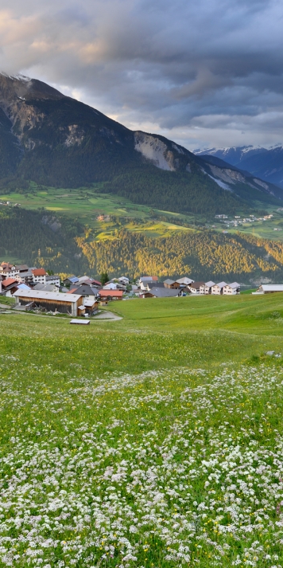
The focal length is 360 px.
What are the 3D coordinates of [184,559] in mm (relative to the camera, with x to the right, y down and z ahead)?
(1073, 6894, 9500)

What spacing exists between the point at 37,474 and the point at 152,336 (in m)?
36.9

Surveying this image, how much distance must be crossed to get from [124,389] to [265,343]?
26454 millimetres

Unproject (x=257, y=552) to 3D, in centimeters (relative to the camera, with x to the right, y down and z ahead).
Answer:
(290, 676, 960)

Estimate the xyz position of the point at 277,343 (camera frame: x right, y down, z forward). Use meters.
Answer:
(16.32, 7.32, 44.58)

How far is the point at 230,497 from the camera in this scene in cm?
1211

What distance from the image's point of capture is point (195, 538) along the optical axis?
10442mm

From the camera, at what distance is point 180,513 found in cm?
1182

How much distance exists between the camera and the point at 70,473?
576 inches

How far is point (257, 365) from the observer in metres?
32.2

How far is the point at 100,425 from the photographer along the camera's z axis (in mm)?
19157

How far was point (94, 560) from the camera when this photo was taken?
9.93 meters

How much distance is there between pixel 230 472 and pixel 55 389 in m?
17.2

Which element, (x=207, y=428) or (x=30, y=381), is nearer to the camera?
(x=207, y=428)

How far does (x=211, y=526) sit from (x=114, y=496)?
3.28 meters

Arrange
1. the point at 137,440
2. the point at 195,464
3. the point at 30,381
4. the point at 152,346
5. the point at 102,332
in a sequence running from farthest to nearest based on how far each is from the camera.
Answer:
the point at 102,332 → the point at 152,346 → the point at 30,381 → the point at 137,440 → the point at 195,464

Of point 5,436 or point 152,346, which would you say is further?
point 152,346

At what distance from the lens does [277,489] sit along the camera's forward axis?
40.2ft

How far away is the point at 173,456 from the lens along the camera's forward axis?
50.0 feet

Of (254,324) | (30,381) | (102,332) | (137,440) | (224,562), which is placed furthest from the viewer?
(254,324)

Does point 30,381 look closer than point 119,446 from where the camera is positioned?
No

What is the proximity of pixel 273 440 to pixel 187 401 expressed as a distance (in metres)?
6.73

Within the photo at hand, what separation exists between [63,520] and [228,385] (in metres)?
14.5
